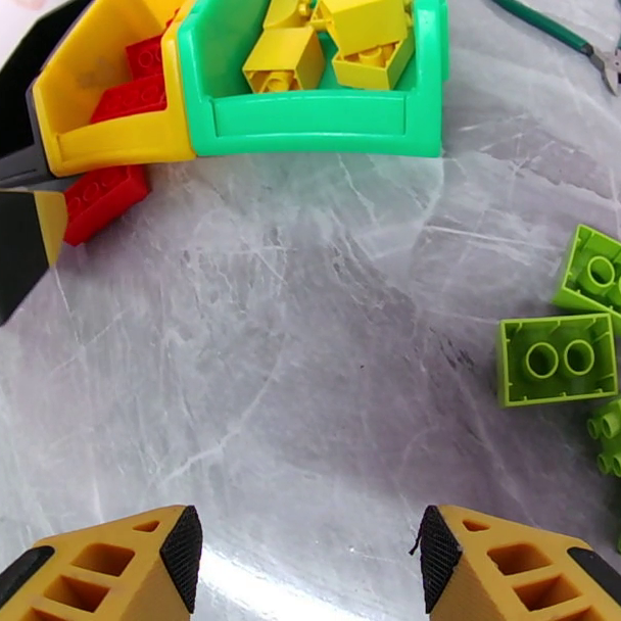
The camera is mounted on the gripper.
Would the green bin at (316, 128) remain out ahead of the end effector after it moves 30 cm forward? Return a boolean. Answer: false
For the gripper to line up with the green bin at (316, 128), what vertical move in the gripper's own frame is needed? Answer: up 8 cm
